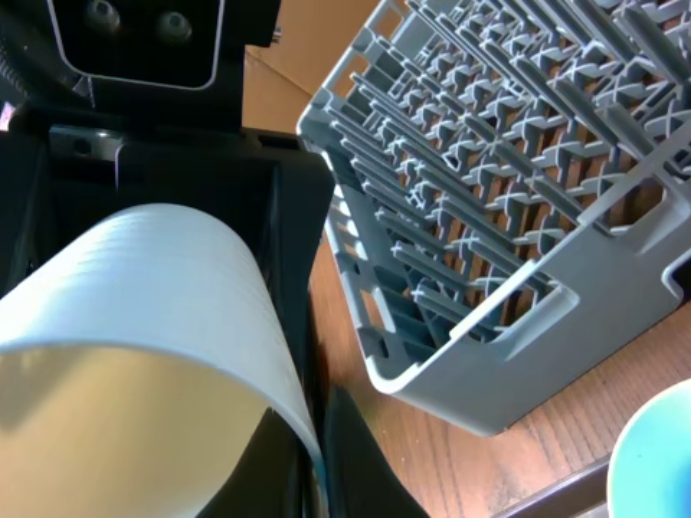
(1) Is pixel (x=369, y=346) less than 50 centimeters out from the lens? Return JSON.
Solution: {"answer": true}
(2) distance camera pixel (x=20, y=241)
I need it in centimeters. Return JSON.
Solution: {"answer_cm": 11.8}
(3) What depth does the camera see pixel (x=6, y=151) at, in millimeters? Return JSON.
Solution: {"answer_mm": 121}
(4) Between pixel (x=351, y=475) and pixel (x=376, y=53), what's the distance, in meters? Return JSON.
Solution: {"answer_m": 0.650}
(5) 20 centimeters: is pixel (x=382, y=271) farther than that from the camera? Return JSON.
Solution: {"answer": true}
